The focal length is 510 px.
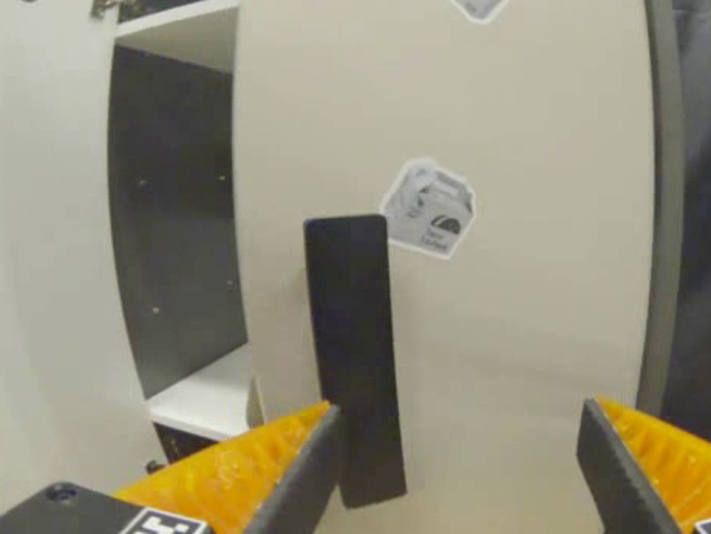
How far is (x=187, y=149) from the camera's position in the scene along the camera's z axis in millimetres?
573

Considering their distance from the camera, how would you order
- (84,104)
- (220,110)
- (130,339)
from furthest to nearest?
(220,110) > (130,339) > (84,104)

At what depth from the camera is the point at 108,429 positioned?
0.446 metres

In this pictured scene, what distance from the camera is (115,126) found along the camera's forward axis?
0.447 metres

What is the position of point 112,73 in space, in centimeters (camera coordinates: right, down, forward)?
(-26.0, -20.9, 42.6)

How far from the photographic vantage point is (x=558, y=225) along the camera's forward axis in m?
0.277

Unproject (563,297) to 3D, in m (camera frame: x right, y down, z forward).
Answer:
(0.128, 0.024, 0.287)

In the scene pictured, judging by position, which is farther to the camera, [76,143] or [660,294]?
[76,143]

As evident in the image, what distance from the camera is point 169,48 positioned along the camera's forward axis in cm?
47.1

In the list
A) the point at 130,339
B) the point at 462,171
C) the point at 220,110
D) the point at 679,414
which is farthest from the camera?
the point at 679,414

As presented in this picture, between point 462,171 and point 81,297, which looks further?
point 81,297

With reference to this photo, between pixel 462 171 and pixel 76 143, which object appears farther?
pixel 76 143

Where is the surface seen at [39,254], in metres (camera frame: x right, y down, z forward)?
(-0.284, -0.003, 0.373)

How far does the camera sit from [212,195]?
24.90 inches

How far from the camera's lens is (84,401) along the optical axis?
16.52 inches

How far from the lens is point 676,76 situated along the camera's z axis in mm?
245

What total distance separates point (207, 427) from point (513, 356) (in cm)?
34.5

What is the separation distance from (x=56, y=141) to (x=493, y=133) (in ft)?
1.227

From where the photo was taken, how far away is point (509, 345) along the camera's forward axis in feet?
0.964

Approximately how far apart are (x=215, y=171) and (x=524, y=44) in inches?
18.84

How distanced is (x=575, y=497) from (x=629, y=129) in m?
0.317

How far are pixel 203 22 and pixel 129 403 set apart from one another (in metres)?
0.439

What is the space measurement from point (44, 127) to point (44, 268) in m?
0.137
